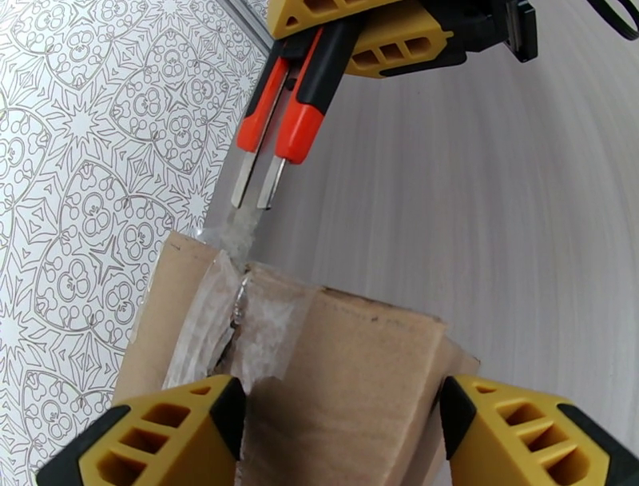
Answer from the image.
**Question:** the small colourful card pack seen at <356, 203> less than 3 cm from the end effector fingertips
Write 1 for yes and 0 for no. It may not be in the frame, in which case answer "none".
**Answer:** none

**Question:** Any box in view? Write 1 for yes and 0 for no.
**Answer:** 1

